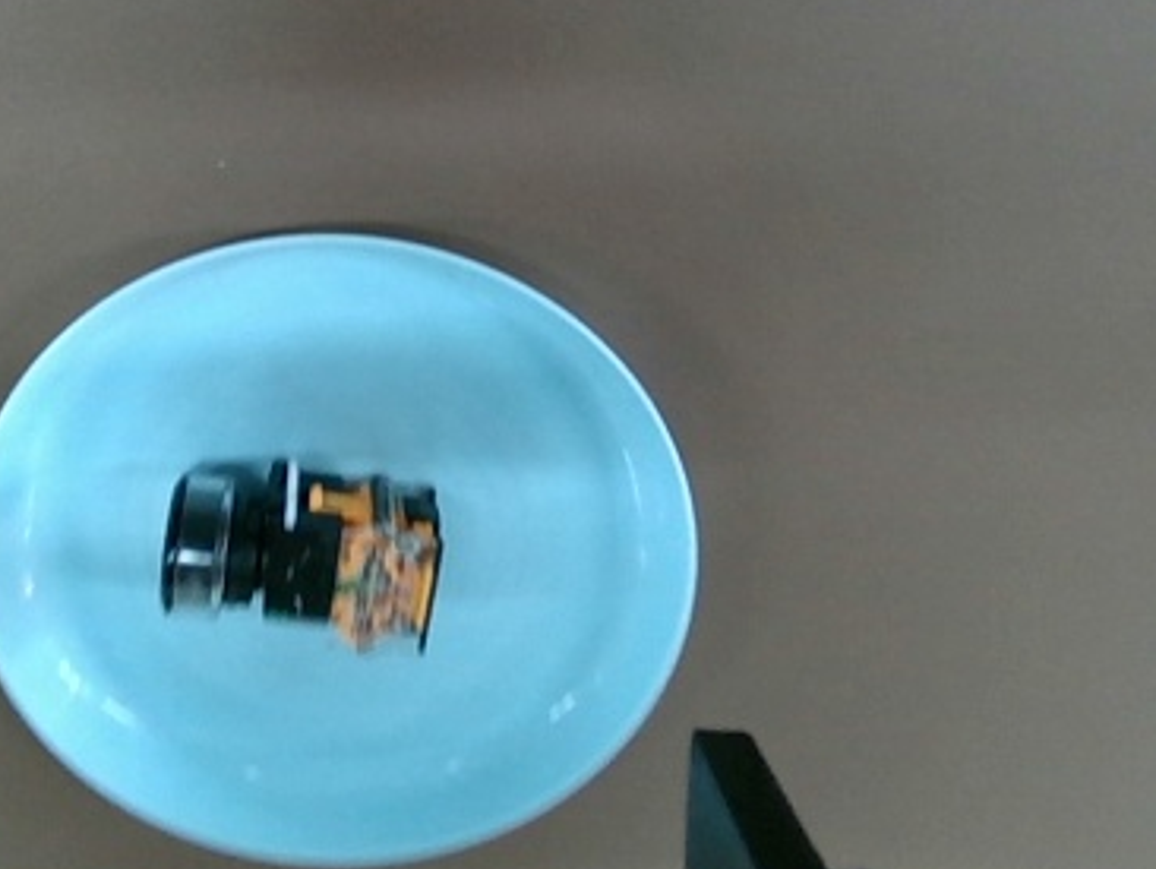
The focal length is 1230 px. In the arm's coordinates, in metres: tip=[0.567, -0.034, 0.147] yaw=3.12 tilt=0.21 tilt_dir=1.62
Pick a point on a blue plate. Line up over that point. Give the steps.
Blue plate: pixel (345, 355)
Spot straight below the gripper: (362, 364)
Offset right in the image ≈ -0.004 m
Offset up in the image ≈ 0.002 m
Image right, in the arm's axes = (cos(yaw), sin(yaw)) = (cos(3.12), sin(3.12)) = (-1.000, 0.022)
Image up, in the arm's axes = (-sin(yaw), cos(yaw)) = (-0.022, -1.000)
Move = offset right × image right + offset up × image up = -0.004 × (-1.000, 0.022) + 0.002 × (-0.022, -1.000) = (0.004, -0.002) m
Target = tip + move = (0.567, -0.034) + (0.004, -0.002) = (0.571, -0.036) m
Distance to move = √(0.004² + (-0.002)²) = 0.004 m
Lined up already (within 0.02 m)? 0.004 < 0.02, so yes
